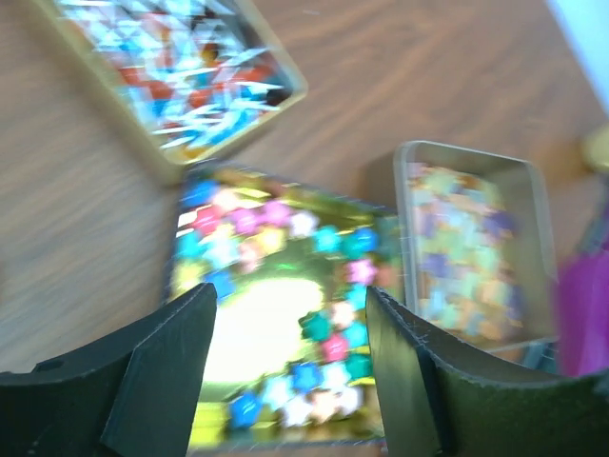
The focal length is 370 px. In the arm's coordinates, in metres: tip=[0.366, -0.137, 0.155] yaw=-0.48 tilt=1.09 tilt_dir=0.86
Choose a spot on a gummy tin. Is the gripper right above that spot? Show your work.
Gummy tin: pixel (517, 183)
Where the gripper would land: (222, 299)
Offset right in the picture ≈ 0.310 m
Offset up in the picture ≈ 0.126 m
Picture right, in the arm's axes = (cos(yaw), sin(yaw)) = (cos(-0.48), sin(-0.48)) = (0.887, -0.462)
Picture up, in the arm's axes = (-sin(yaw), cos(yaw)) = (0.462, 0.887)
Move = offset right × picture right + offset up × picture up = 0.310 × (0.887, -0.462) + 0.126 × (0.462, 0.887) = (0.333, -0.031) m
New position = tip + move = (0.366, -0.137) + (0.333, -0.031) = (0.699, -0.168) m
Length of the move = √(0.333² + (-0.031)²) = 0.334 m
Lined up (within 0.02 m)? 0.334 ≥ 0.02, so no
